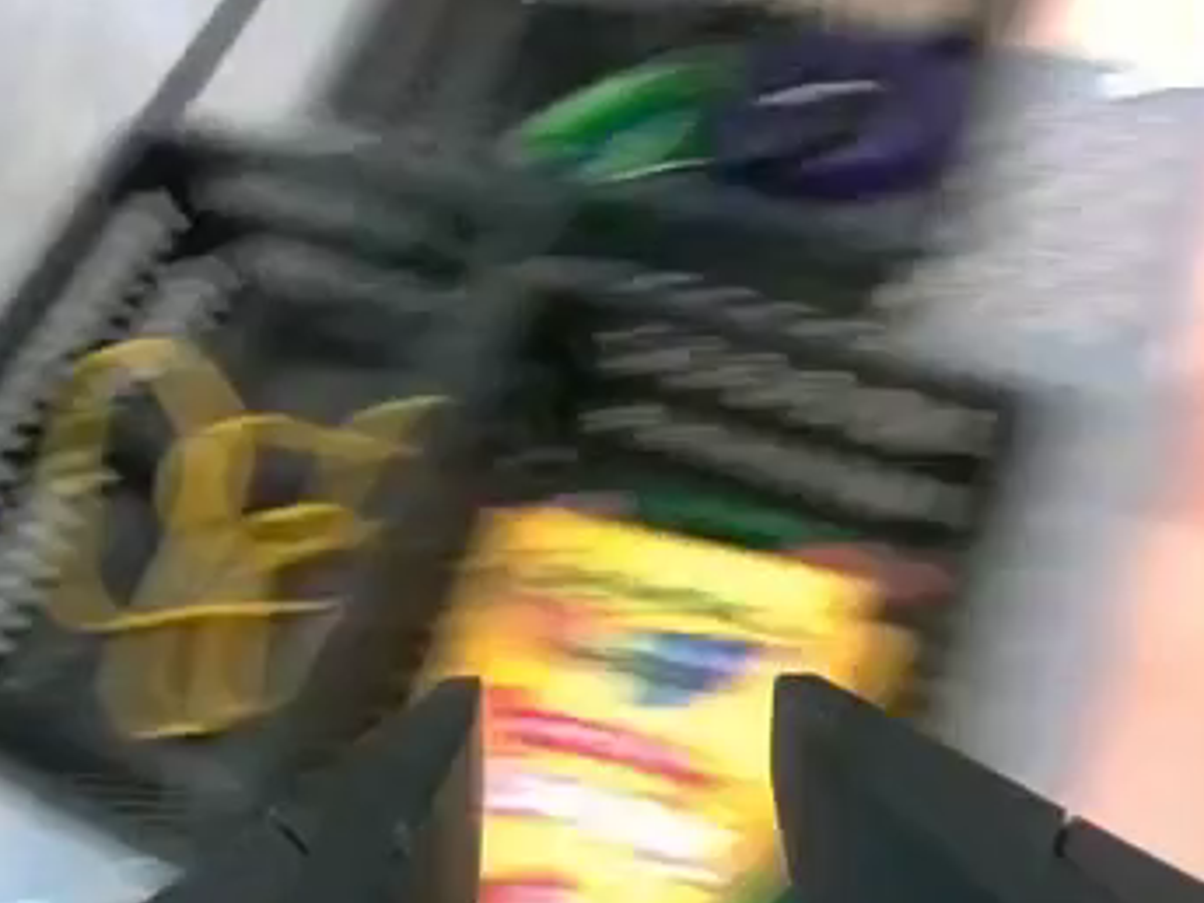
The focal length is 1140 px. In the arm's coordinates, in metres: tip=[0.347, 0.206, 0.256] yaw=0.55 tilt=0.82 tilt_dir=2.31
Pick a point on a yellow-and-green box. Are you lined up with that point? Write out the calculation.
Yellow-and-green box: at (635, 736)
Going straight down, the gripper lands at: (707, 876)
Error right in the image: about -0.012 m
Error up in the image: about 0.026 m
Image right, in the arm's axes = (cos(yaw), sin(yaw)) = (cos(0.55), sin(0.55)) = (0.853, 0.523)
Image up, in the arm's axes = (-sin(yaw), cos(yaw)) = (-0.523, 0.853)
Move = error right * image right + error up * image up = -0.012 * (0.853, 0.523) + 0.026 * (-0.523, 0.853) = (-0.024, 0.016) m
Goal = tip + move = (0.347, 0.206) + (-0.024, 0.016) = (0.323, 0.222) m
Length of the move = sqrt((-0.024)^2 + 0.016^2) = 0.029 m
Lined up (within 0.02 m)? 0.029 >= 0.02, so no
